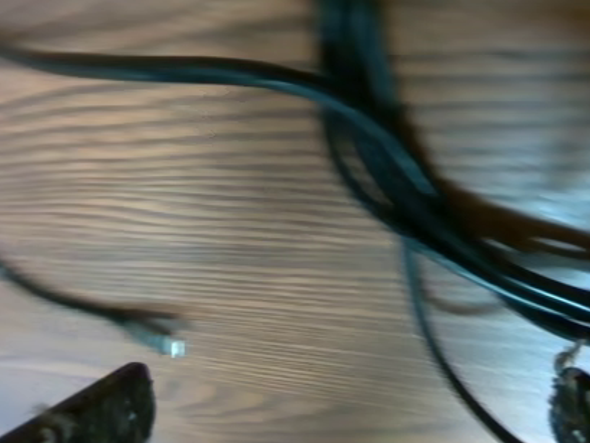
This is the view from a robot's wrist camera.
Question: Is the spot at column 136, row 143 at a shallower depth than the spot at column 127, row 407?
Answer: no

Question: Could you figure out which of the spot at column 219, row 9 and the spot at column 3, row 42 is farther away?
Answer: the spot at column 3, row 42

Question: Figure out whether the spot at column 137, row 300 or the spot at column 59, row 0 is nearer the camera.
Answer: the spot at column 59, row 0

